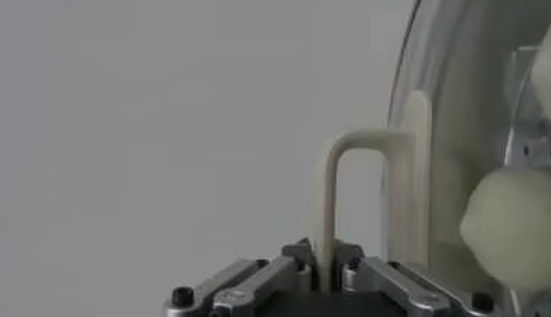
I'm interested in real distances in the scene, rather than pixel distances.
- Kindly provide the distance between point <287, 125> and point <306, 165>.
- approx 50 millimeters
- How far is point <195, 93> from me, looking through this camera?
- 500 millimeters.
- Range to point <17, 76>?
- It's 492 millimeters away.
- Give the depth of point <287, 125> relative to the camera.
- Somewhere near 506 millimeters.
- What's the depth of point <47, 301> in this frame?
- Approximately 523 millimeters.
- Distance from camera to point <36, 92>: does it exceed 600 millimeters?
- no
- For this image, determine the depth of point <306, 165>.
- Roughly 511 millimeters.
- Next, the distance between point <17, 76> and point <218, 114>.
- They're about 214 millimeters apart.
